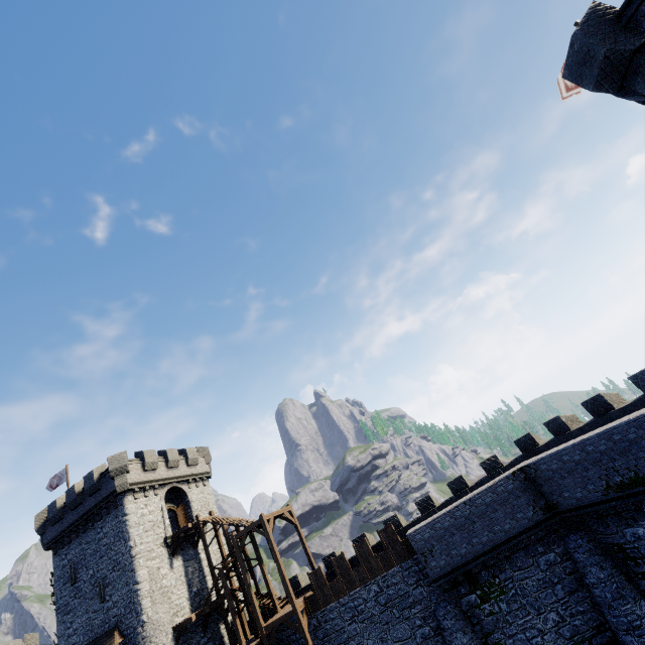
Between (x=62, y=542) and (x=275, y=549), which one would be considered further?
(x=62, y=542)

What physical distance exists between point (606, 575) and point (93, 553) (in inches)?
1386

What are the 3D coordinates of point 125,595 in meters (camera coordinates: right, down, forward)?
(-14.78, 20.45, 24.19)

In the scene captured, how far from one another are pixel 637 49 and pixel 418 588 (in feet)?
85.8

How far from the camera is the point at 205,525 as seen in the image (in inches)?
1221

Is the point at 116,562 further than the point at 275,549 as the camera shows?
Yes

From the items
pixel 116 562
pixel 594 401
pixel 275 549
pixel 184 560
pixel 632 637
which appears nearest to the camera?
pixel 632 637

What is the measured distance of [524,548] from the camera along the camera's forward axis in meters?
18.0

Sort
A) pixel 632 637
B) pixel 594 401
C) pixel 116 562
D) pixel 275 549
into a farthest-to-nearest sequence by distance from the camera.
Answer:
pixel 116 562, pixel 275 549, pixel 594 401, pixel 632 637

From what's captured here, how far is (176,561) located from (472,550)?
930 inches

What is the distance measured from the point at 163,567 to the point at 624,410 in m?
33.8

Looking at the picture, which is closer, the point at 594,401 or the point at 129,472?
the point at 594,401

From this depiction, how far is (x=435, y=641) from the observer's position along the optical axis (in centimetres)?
1859

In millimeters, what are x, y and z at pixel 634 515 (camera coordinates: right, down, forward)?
(14462, 8949, 14953)

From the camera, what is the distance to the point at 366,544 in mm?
21469

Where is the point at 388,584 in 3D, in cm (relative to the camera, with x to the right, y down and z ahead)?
(417, 1652, 2038)

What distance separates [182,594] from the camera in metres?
25.9

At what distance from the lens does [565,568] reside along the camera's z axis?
1717cm

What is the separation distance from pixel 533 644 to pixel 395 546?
783cm

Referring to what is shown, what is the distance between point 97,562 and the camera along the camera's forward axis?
26219mm

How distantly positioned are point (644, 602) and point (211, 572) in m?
27.8

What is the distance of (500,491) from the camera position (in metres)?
18.9

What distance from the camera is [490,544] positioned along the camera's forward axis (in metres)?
18.4
